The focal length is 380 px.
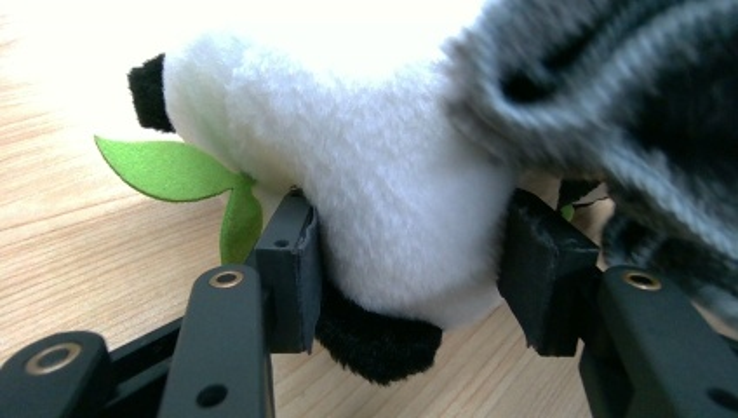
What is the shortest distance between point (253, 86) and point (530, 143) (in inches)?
2.46

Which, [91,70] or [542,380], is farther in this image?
[91,70]

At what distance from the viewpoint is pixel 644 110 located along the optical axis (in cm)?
7.7

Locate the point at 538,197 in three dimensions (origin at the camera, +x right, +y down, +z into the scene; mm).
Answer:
(41, -3, 91)

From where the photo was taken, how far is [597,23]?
7.9 cm

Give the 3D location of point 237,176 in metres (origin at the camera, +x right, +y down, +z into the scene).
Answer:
(-0.039, -0.010, 0.112)

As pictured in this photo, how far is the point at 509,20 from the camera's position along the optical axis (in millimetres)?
74

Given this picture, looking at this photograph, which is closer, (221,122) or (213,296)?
(213,296)

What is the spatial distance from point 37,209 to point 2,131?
51 mm

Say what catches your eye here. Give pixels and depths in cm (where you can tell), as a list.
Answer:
- green felt leaf (166, 164)
- plush (383, 157): 8.1 cm
- cloth (608, 96): 7.7 cm

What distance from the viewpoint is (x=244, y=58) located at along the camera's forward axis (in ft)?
0.292

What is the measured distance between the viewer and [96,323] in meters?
0.130

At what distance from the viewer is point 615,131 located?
3.08 inches

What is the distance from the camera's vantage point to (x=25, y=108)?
0.179 metres

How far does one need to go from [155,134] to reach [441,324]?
0.169 meters

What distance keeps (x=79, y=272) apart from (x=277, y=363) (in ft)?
0.267

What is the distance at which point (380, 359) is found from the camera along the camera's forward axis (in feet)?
0.286

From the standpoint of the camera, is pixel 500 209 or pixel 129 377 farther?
pixel 500 209
